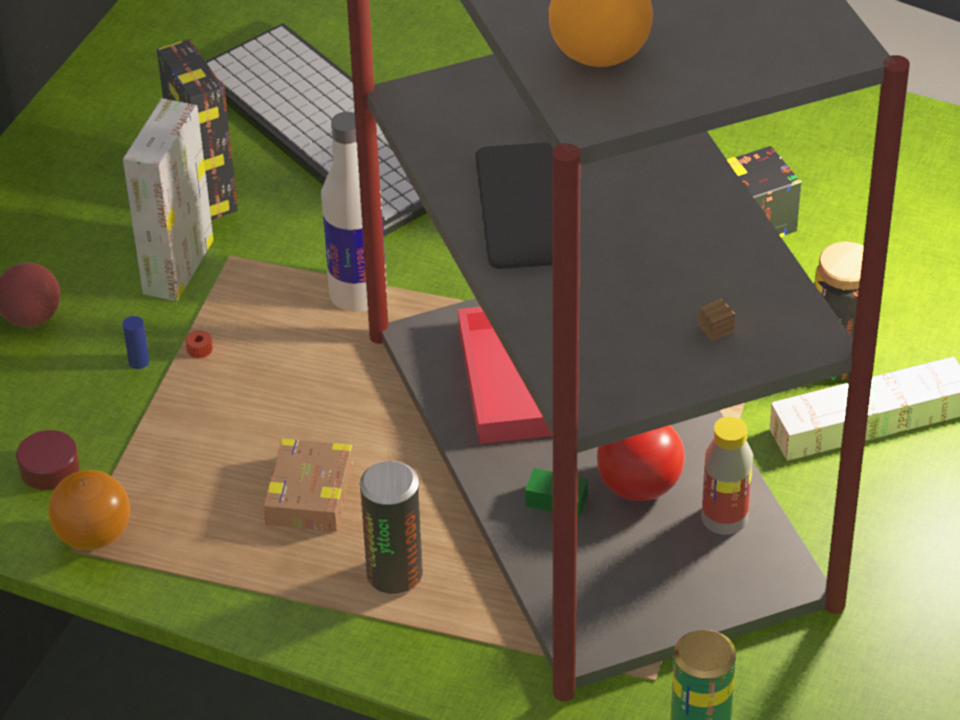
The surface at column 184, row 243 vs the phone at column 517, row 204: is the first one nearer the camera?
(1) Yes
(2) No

(2) No

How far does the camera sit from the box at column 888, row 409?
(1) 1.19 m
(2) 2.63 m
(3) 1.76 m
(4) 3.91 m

(2) 2.63 m

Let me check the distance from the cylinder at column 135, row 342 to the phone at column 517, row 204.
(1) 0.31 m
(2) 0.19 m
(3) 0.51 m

(3) 0.51 m

